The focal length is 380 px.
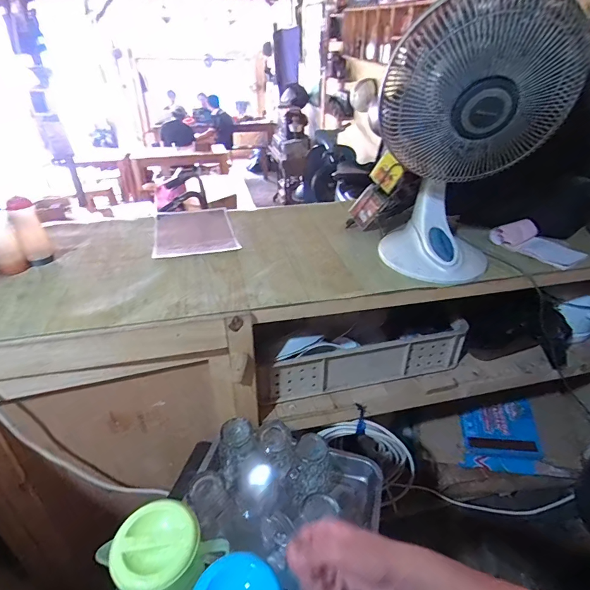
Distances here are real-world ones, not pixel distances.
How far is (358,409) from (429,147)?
0.66m

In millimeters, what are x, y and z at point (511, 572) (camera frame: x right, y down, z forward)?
(742, 952, 1343)

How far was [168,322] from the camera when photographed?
0.74 metres

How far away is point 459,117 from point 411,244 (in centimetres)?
32.8

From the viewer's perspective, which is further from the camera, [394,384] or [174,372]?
[394,384]

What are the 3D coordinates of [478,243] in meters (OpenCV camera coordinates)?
(0.498, -0.142, 1.045)

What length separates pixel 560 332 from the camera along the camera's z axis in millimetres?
1116

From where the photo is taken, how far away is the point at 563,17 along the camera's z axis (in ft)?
1.94

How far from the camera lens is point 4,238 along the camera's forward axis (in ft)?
2.84

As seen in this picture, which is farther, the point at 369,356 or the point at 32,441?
the point at 369,356

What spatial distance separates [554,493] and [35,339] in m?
1.69

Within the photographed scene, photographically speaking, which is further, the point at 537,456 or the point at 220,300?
the point at 537,456

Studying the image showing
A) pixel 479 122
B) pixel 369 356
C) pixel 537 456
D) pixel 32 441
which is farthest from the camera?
pixel 537 456

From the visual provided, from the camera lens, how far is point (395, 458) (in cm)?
110.1

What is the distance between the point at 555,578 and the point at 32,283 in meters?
1.82

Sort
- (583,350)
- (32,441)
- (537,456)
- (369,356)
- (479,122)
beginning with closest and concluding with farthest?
1. (479,122)
2. (32,441)
3. (369,356)
4. (583,350)
5. (537,456)

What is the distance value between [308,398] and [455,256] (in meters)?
0.51

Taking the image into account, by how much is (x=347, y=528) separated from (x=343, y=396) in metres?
0.62

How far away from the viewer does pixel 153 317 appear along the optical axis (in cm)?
75.3

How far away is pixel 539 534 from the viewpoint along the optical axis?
1.36m

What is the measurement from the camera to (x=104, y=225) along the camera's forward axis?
111.0 cm

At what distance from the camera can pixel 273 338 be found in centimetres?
103.8

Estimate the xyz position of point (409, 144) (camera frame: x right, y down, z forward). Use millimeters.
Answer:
(244, -322, 816)
